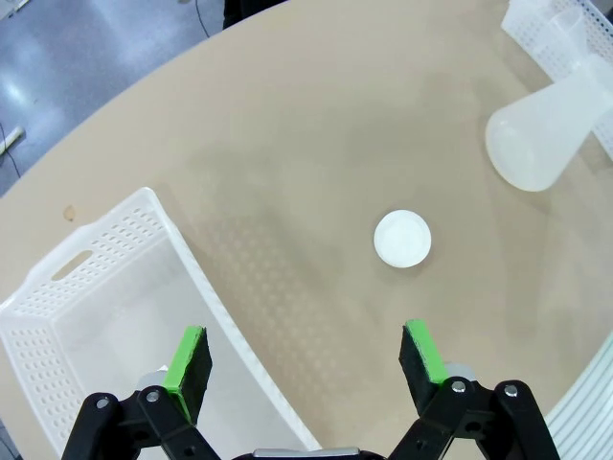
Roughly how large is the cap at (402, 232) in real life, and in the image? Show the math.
Physical size ≈ 5.4 cm
Endpoints: (402, 210), (402, 267)
Apparent size = 267 − 210 = 57 px
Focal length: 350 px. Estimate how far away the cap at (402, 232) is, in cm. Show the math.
Depth = focal length × physical size / apparent size = 350 × 5.4 / 57 = 33.2 cm
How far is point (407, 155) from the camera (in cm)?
34.2
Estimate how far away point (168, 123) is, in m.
0.346
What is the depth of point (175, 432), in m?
0.078
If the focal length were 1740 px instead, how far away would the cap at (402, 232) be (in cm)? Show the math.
Depth = focal length × physical size / apparent size = 1740 × 5.4 / 57 = 164.8 cm
